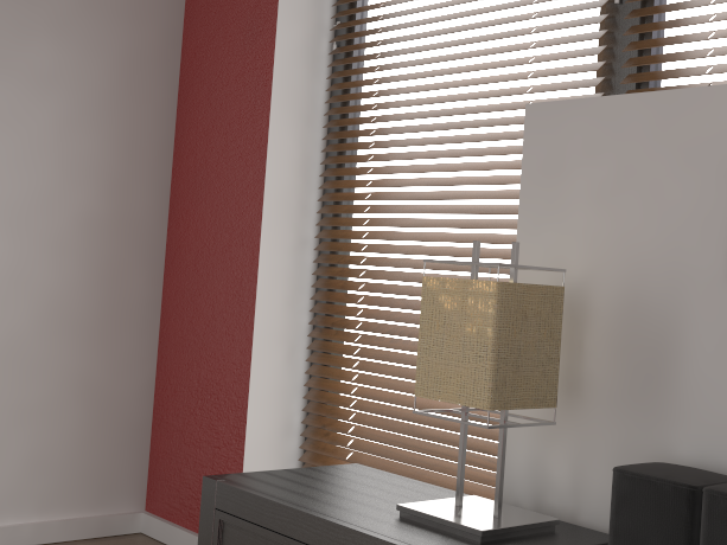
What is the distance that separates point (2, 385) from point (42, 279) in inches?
12.5

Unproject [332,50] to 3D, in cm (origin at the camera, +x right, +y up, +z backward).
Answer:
(-9, 65, -303)

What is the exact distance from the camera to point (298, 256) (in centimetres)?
299

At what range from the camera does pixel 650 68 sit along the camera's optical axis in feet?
7.37

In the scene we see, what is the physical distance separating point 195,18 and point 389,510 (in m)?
1.89

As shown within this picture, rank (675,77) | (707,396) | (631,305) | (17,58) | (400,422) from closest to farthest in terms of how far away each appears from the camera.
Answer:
(707,396) → (631,305) → (675,77) → (400,422) → (17,58)

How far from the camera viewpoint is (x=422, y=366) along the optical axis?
1.83m

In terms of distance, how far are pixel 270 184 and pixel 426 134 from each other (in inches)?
18.1

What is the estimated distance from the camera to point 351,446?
2.82m

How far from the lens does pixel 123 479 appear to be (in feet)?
10.6

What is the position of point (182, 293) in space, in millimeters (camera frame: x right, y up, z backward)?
(-550, -62, -3184)

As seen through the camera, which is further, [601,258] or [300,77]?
[300,77]

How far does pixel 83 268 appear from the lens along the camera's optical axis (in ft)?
10.1

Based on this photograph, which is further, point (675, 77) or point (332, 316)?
point (332, 316)

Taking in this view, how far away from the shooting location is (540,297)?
5.86 ft

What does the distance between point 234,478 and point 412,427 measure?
72 cm

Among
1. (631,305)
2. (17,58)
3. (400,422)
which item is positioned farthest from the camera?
(17,58)

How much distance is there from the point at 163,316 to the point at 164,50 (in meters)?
0.83

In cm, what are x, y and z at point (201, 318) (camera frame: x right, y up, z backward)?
(-48, -13, -310)

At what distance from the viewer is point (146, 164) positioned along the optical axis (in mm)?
3212

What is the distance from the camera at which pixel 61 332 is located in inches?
120

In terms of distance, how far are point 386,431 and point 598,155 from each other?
110cm

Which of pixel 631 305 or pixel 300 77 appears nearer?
pixel 631 305
